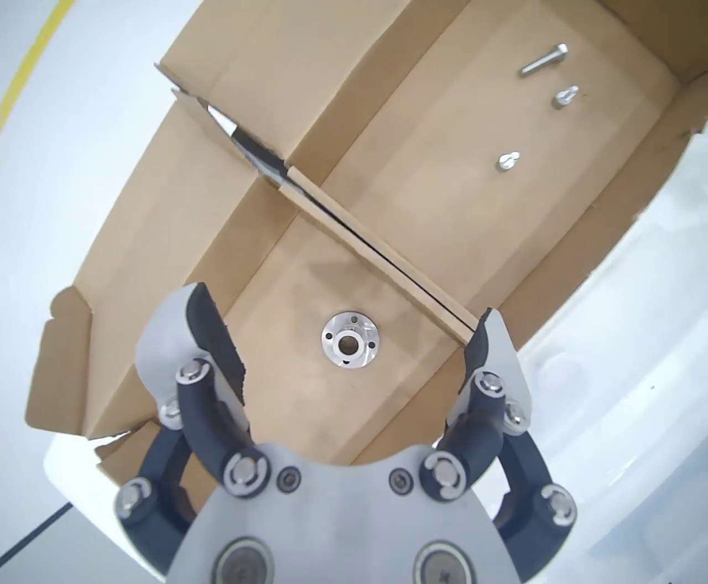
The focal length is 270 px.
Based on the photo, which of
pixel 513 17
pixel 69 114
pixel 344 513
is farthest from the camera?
pixel 69 114

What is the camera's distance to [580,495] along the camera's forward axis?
10.26 inches

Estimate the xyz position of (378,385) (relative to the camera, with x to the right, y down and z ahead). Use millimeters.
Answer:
(33, 90, 263)

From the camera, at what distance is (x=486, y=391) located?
0.078 metres

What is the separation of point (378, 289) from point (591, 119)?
9.61 inches

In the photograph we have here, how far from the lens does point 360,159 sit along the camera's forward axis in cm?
24.1

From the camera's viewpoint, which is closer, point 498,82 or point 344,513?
point 344,513

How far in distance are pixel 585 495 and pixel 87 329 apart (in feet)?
2.096

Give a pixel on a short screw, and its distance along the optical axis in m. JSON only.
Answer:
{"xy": [566, 97], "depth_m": 0.205}

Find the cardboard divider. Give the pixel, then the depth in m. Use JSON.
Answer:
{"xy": [381, 259], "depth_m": 0.188}

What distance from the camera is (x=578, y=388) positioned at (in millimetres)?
246

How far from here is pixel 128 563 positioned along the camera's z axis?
1.559ft

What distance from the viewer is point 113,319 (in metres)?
0.274

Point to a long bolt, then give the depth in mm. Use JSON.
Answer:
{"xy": [543, 61], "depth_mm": 207}

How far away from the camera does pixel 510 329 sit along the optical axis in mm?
207

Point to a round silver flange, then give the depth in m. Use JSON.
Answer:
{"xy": [351, 348], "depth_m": 0.257}

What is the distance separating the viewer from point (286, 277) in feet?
0.859

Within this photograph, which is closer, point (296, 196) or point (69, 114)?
point (296, 196)

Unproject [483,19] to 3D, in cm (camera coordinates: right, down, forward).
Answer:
(12.4, -24.7, 21.4)

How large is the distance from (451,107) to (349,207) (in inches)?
4.94

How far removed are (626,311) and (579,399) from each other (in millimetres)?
96
